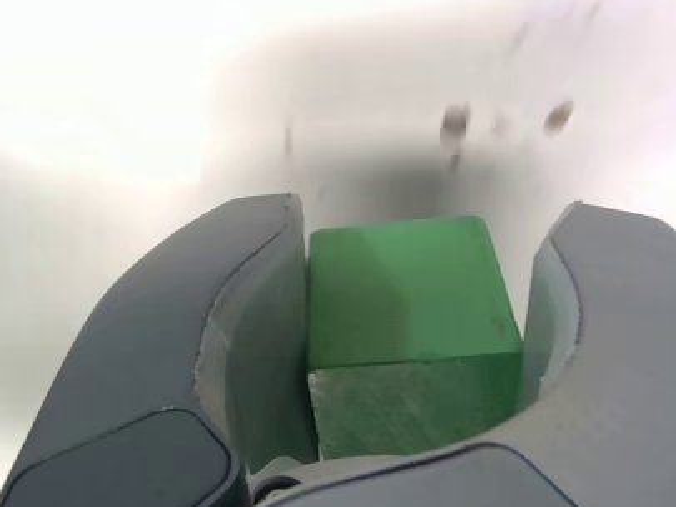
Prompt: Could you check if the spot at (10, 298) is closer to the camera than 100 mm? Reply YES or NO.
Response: NO

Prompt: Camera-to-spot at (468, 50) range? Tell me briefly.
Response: About 237 mm from the camera.

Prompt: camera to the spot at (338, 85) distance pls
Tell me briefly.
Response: 240 mm.

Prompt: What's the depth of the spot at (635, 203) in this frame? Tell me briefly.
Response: I'd estimate 275 mm.

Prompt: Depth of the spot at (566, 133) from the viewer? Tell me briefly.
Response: 257 mm or so.

